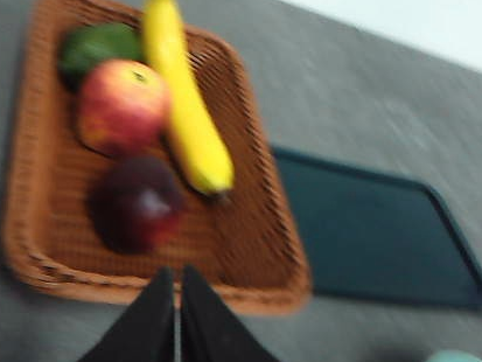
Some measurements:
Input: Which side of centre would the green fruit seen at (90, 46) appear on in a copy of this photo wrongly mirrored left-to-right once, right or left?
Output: right
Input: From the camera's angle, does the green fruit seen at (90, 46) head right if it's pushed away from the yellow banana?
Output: no
